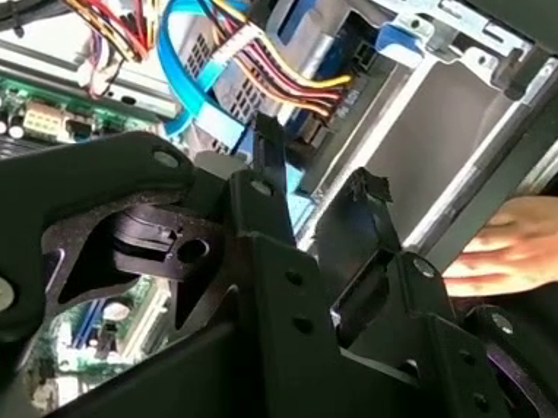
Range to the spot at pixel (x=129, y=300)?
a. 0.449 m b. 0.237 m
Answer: a.
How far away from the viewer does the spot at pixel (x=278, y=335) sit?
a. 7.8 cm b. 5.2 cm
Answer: a.
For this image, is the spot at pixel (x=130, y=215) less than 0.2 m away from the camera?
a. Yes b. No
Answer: a.
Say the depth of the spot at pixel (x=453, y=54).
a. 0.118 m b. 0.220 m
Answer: b.
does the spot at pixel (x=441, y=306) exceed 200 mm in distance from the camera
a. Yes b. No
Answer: b.
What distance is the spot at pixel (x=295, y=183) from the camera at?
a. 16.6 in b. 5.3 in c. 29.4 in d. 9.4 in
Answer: d.
